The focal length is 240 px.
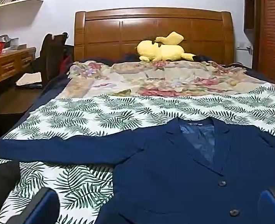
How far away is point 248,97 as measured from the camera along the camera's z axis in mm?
1120

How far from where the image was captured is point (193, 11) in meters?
2.038

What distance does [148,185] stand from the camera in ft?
1.649

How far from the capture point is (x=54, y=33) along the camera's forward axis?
6.958 ft

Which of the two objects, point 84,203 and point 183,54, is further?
point 183,54

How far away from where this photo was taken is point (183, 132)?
76.3cm

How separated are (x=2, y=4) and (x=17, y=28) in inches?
12.72

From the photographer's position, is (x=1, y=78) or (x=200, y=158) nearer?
(x=200, y=158)

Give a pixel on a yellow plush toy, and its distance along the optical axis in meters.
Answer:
(162,49), 1.907 meters

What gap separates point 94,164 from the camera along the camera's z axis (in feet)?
1.962

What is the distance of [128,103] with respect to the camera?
3.607 ft

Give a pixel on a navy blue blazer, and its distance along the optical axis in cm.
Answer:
[193, 212], 40.9 cm

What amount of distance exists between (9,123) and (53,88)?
14.05 inches

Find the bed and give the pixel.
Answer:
[162, 111]

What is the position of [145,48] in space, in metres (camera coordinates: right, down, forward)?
(0.060, -0.523, 1.902)

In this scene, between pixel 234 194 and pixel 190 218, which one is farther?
pixel 234 194

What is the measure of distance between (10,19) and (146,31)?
139.5cm

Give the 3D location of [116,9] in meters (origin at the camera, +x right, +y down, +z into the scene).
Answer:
(-0.207, -0.938, 2.043)

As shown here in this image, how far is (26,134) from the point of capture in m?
0.802

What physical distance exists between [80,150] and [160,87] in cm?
84.4
